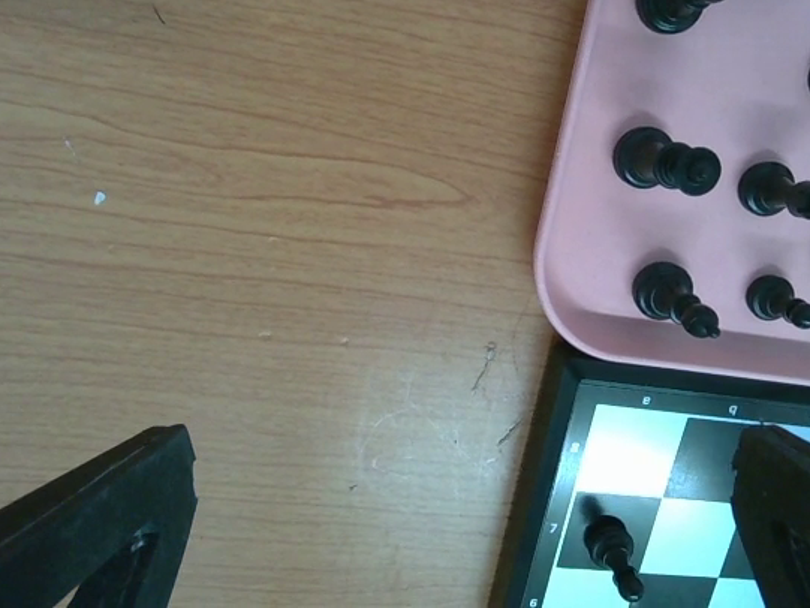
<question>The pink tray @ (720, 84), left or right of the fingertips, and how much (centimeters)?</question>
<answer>Right by 7.9 cm</answer>
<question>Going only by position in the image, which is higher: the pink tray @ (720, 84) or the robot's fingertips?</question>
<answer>The pink tray @ (720, 84)</answer>
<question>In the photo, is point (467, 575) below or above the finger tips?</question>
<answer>Below</answer>
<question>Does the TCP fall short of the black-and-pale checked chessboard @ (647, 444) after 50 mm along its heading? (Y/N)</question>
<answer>Y</answer>
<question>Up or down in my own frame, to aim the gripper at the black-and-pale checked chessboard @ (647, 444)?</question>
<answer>Down</answer>
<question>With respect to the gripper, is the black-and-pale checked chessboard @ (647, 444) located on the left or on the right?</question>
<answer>Right</answer>
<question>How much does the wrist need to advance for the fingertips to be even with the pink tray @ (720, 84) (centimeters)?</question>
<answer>11.2 cm</answer>
